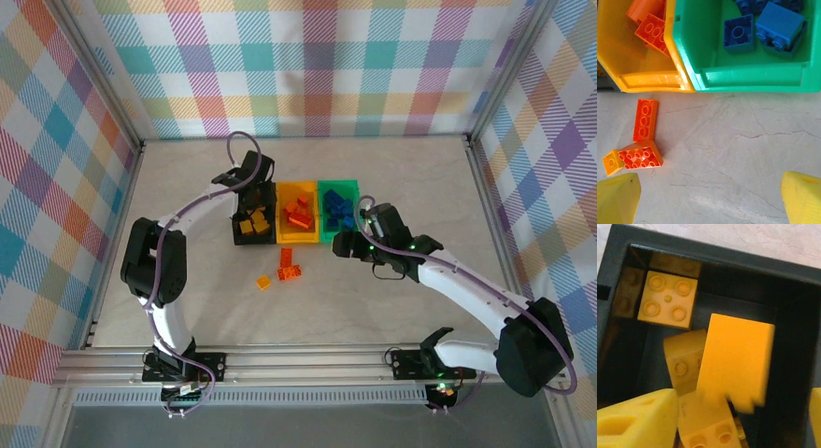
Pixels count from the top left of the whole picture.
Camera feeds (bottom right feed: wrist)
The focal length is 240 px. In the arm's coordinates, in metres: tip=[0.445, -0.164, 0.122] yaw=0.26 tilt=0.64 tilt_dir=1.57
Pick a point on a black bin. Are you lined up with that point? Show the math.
Black bin: pixel (733, 268)
Spot straight below the gripper: (719, 376)
Gap right in the picture ≈ -0.001 m
Gap up in the picture ≈ 0.062 m
Picture right, in the arm's axes = (cos(yaw), sin(yaw)) = (cos(0.26), sin(0.26)) = (0.966, 0.257)
Picture up, in the arm's axes = (-sin(yaw), cos(yaw)) = (-0.257, 0.966)
Move = gap right * picture right + gap up * picture up = -0.001 * (0.966, 0.257) + 0.062 * (-0.257, 0.966) = (-0.017, 0.060) m
Goal = tip + move = (0.445, -0.164) + (-0.017, 0.060) = (0.428, -0.104) m
Distance to move = sqrt((-0.017)^2 + 0.060^2) = 0.062 m
Lined up (within 0.02 m)? 0.062 >= 0.02, so no
